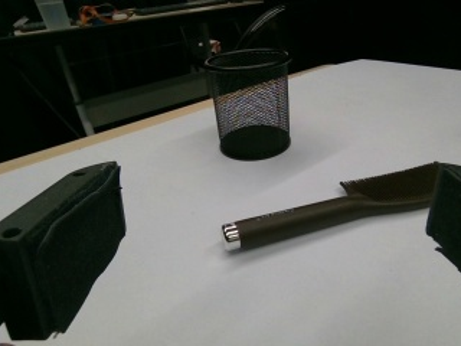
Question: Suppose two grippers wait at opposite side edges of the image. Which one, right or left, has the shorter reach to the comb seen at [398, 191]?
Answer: right

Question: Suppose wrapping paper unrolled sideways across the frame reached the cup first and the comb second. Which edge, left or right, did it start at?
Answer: left

